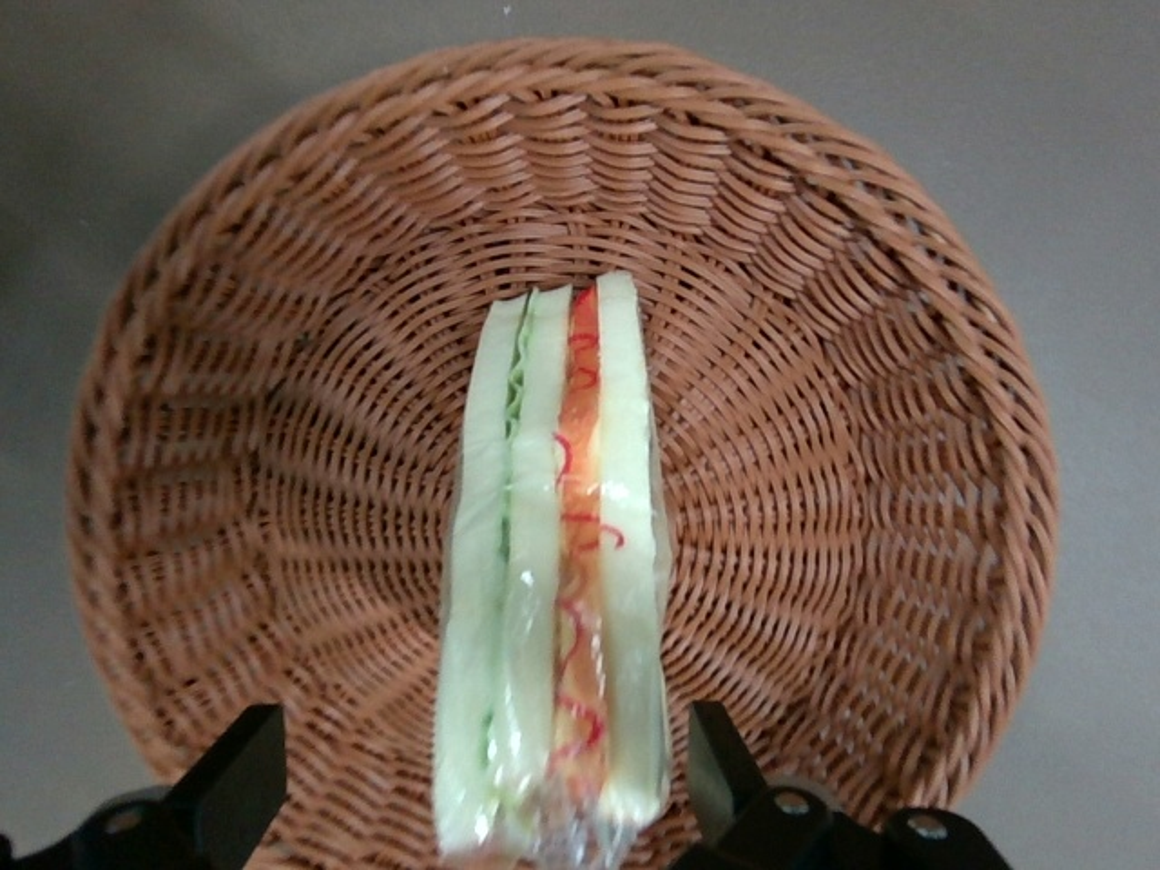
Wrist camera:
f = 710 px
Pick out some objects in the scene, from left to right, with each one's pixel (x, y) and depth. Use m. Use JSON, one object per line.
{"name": "wrapped sandwich", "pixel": [551, 729], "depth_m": 0.152}
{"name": "brown wicker basket", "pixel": [860, 464], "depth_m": 0.242}

